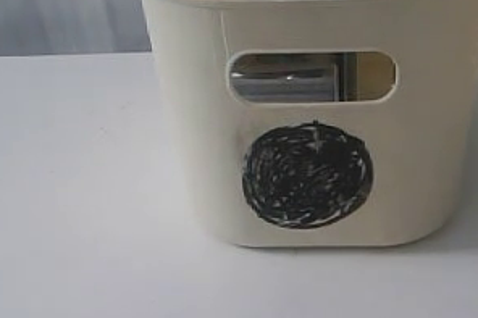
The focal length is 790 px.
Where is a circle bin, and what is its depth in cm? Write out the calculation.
Location: (360, 170)
Edges: (160, 83), (477, 83)
Size in pixels = 477 - 160 = 317 px
True size ≈ 15.7 cm
Depth = focal length * true size / size in pixels = 790 * 15.7 / 317 = 39.1 cm
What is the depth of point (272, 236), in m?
0.437
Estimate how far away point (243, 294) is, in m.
0.414
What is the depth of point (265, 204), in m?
0.422
